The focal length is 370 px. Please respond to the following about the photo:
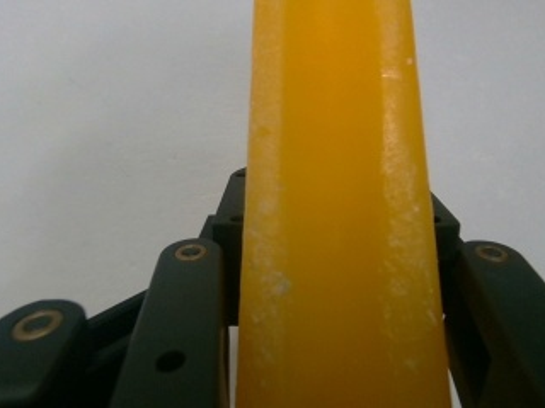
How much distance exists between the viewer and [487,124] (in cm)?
17.2

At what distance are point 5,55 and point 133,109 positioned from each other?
0.06m

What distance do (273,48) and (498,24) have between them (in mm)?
169

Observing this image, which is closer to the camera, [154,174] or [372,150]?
[372,150]

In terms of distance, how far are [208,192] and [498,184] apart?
0.431 ft

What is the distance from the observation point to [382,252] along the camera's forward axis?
7.0 cm

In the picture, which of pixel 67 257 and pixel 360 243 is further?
pixel 67 257

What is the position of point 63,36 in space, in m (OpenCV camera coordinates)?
(-0.092, -0.074, 0.169)

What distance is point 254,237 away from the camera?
0.245 ft

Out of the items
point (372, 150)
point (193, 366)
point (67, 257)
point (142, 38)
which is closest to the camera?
point (193, 366)

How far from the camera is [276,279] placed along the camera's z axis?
0.07 m

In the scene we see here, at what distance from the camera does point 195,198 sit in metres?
0.15

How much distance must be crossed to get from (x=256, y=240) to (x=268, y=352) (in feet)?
0.07

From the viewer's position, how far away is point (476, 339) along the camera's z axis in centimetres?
6.7

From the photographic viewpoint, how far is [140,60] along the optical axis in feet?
0.55

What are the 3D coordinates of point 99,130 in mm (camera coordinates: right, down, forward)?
(-72, -31, 159)

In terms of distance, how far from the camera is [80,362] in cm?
6.2
